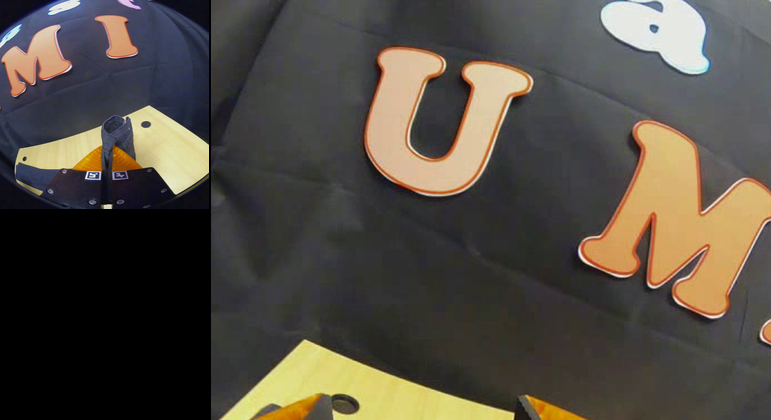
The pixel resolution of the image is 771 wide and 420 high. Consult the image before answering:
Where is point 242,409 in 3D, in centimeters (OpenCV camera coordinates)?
(-37.1, 34.5, 37.0)

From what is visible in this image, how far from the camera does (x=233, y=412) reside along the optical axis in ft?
1.150

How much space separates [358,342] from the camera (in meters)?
0.738

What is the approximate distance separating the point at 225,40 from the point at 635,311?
1.028 meters

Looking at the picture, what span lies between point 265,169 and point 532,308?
0.638 metres

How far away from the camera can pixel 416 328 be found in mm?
712

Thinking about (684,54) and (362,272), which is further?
(362,272)

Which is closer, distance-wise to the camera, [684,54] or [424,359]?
[684,54]

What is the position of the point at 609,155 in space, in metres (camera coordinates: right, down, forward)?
(0.211, -0.113, 0.608)

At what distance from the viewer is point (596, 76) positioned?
60.2 cm

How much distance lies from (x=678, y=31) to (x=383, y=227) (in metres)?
0.772

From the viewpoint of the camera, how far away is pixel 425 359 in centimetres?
71.7

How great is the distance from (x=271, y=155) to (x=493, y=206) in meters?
0.472

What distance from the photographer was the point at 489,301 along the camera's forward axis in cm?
67.8

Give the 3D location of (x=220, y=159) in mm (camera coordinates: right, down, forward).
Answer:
(-569, -144, 606)

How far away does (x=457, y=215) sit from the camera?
2.189 feet

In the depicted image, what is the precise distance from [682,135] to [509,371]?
0.637m

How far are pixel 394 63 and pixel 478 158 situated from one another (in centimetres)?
28.2

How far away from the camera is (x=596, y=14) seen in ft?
1.935

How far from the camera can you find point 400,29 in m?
0.650
